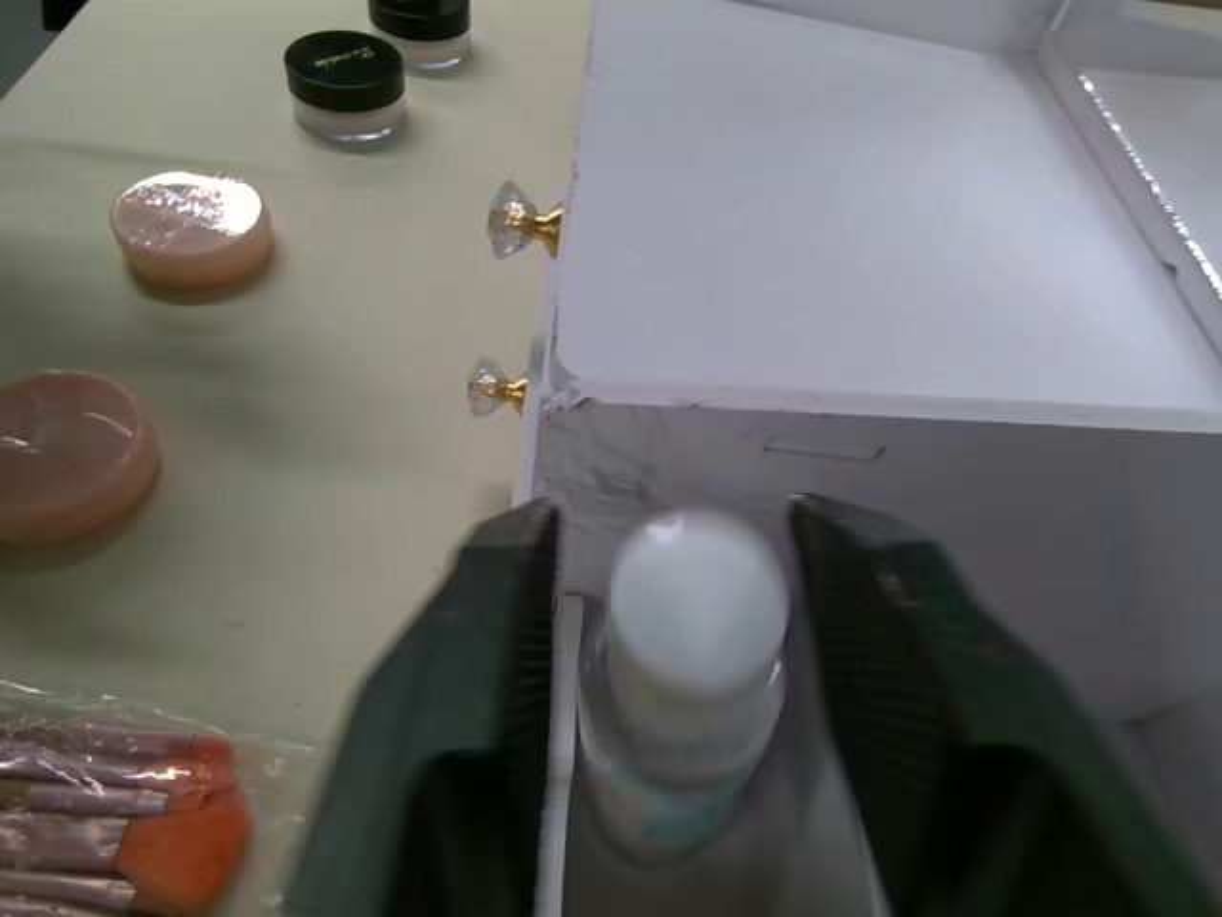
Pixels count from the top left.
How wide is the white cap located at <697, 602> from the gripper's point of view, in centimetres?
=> about 2.2 centimetres
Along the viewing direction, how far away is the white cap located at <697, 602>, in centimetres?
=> about 9.3 centimetres
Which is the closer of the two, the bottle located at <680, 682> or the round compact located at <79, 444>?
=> the bottle
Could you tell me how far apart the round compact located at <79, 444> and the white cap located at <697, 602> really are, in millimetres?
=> about 190 millimetres
